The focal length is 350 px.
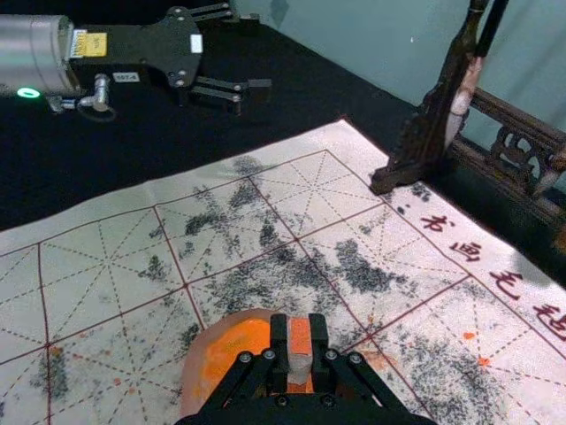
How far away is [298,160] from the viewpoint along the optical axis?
0.377 m

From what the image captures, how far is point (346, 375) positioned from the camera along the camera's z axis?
0.409 feet

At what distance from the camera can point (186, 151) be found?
390 millimetres

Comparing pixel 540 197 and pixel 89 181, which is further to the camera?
pixel 89 181

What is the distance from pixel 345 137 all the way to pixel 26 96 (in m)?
0.305

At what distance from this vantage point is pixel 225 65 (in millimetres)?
559

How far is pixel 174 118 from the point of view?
441 mm

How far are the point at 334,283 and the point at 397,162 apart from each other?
13.2 centimetres

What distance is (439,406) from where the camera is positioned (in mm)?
203

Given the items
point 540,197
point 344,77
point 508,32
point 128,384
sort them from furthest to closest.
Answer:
1. point 344,77
2. point 508,32
3. point 540,197
4. point 128,384

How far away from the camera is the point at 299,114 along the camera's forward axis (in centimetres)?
44.6

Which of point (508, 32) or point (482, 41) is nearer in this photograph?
point (482, 41)

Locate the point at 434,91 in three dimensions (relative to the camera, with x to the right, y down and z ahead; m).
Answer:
(0.123, -0.097, 0.278)

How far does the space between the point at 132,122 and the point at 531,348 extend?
45.2 centimetres

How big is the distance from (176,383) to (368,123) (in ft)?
1.144

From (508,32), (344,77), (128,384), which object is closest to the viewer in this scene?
(128,384)

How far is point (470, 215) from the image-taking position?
12.31 inches

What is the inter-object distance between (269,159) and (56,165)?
0.228 m

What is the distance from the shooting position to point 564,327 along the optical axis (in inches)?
9.28

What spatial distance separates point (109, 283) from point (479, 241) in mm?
303

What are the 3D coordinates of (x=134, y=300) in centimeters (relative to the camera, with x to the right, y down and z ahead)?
(-10.9, 6.5, 25.8)

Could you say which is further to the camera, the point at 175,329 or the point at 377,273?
the point at 377,273

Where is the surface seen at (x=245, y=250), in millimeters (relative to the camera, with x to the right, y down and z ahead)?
(-30, 31, 291)
